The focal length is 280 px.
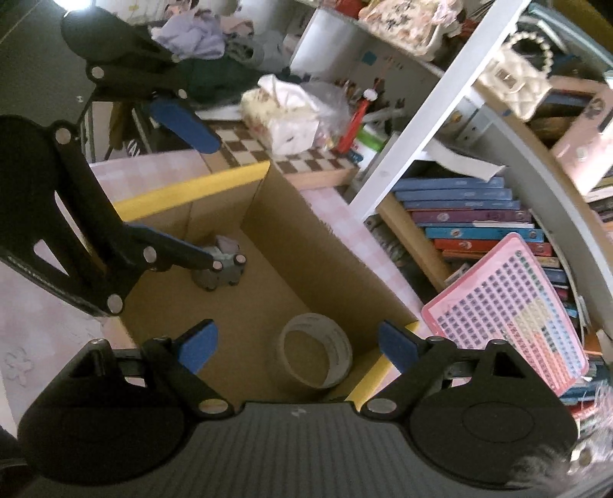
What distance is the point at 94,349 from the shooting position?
0.224ft

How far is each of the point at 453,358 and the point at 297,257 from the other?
0.26 m

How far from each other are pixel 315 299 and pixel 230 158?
23.9 cm

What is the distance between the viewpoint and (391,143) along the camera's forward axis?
20.44 inches

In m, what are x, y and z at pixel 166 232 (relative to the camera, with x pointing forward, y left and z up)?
(0.274, 0.133, 0.024)

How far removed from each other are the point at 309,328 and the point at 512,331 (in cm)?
34.7

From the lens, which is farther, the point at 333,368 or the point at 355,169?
the point at 355,169

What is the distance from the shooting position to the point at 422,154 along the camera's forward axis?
44.7 cm

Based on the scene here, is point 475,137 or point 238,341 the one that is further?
point 475,137

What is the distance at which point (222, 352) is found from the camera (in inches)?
11.14

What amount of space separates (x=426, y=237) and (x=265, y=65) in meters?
0.48

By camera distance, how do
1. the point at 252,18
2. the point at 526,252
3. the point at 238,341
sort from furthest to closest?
the point at 252,18 > the point at 526,252 > the point at 238,341

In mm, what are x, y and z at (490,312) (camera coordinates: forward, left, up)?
(384, -318, -94)

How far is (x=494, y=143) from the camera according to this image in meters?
0.51

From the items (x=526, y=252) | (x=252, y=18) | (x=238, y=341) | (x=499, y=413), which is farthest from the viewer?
(x=252, y=18)

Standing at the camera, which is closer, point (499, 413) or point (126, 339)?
point (499, 413)

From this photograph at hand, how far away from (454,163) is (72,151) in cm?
49.3

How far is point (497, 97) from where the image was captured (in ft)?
0.97

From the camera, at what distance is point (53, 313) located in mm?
216

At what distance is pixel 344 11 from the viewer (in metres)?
0.46

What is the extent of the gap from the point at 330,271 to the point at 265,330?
100mm

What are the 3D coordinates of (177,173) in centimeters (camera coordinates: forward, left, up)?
(40.7, 18.4, 12.7)

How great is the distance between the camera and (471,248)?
0.46 m
